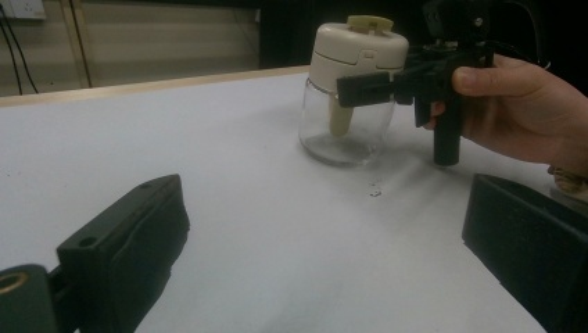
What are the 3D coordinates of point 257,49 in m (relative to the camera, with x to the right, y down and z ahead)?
(-0.223, -0.709, 1.811)

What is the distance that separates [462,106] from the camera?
10.42 inches

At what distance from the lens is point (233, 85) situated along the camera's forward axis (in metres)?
0.45

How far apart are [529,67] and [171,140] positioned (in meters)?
0.30

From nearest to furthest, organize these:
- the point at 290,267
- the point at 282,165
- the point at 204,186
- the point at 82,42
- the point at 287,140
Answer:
the point at 290,267 < the point at 204,186 < the point at 282,165 < the point at 287,140 < the point at 82,42

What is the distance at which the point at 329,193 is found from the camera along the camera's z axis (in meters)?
0.25

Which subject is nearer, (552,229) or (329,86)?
(552,229)

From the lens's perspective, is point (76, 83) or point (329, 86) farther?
point (76, 83)

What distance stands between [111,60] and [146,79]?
0.560ft

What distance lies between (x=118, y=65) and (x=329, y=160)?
142.2cm

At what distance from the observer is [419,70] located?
0.719 ft

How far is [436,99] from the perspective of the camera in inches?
8.62

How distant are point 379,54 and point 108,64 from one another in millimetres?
1450

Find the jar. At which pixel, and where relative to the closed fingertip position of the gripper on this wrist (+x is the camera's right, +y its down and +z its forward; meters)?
(359, 61), offset (0.041, -0.088, 0.116)

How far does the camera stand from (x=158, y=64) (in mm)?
1465

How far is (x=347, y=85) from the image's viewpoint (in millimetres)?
226

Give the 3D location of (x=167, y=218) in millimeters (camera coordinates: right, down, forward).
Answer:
(-34, 14, 79)

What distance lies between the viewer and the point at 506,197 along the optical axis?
0.08 m
